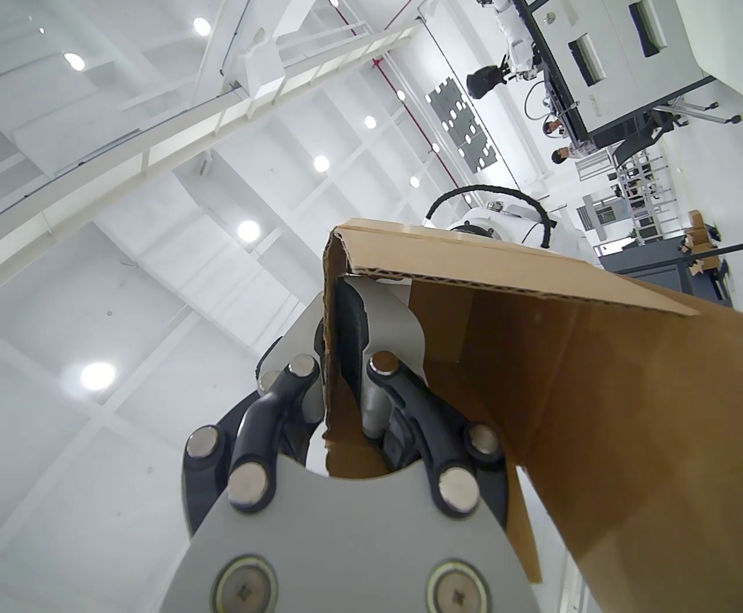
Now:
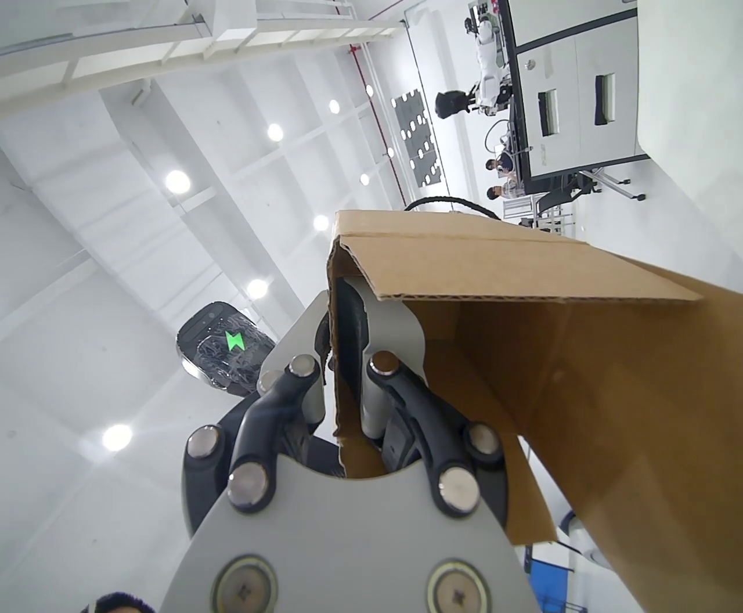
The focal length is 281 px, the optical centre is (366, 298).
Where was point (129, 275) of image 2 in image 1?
[225, 319]
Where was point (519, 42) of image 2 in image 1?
[529, 1]
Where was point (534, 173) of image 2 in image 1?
[590, 128]
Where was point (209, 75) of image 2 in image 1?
[256, 130]
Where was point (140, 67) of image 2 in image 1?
[199, 141]
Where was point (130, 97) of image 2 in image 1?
[198, 169]
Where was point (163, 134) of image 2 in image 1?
[230, 192]
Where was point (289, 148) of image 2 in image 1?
[337, 174]
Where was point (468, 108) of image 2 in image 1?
[503, 79]
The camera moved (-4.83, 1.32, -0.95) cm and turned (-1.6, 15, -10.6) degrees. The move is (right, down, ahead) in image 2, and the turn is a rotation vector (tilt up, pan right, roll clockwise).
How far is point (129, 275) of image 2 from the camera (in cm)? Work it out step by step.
In image 1: (225, 319)
Lens distortion: too large to triangulate
Depth by eye ≈ 273.9 cm
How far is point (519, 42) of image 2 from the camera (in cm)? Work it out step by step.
In image 1: (529, 1)
Lens distortion: too large to triangulate
Depth by eye ≈ 66.4 cm
